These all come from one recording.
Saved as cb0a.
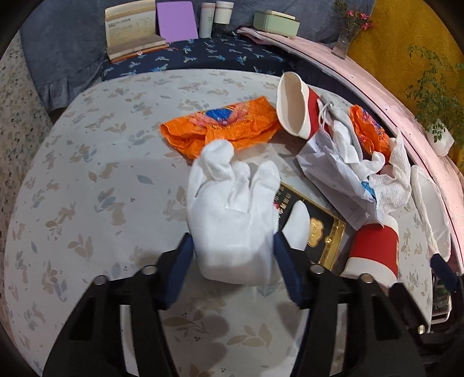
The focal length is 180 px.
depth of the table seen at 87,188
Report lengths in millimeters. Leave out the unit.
138
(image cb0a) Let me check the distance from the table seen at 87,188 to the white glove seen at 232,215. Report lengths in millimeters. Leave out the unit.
153
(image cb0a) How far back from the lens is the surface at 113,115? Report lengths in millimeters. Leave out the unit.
204
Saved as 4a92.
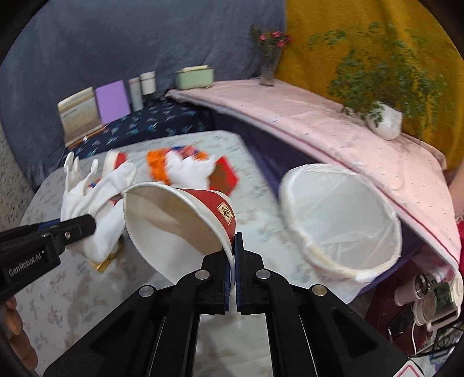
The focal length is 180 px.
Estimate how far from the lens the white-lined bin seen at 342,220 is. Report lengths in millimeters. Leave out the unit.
393
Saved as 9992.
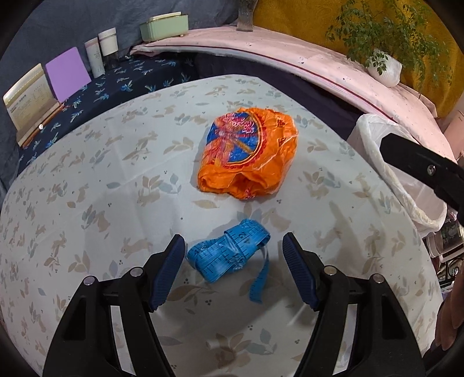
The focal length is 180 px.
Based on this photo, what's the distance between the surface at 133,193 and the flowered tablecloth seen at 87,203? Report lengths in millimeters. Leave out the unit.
63
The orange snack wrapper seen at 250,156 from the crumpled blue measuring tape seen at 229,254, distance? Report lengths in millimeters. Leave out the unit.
95
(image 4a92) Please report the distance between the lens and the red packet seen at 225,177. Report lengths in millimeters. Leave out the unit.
292
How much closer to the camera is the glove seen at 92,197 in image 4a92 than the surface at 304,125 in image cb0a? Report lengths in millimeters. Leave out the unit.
40
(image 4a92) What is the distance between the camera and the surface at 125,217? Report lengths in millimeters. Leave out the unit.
103
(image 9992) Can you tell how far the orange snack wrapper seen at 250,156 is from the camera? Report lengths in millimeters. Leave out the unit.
168
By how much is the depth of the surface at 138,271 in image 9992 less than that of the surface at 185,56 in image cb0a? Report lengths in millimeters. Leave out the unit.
339
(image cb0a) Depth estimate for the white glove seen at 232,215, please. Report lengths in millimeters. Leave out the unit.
109
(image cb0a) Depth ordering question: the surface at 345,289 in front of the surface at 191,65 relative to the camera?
yes
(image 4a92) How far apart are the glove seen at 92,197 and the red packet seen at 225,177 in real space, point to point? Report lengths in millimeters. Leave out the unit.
204
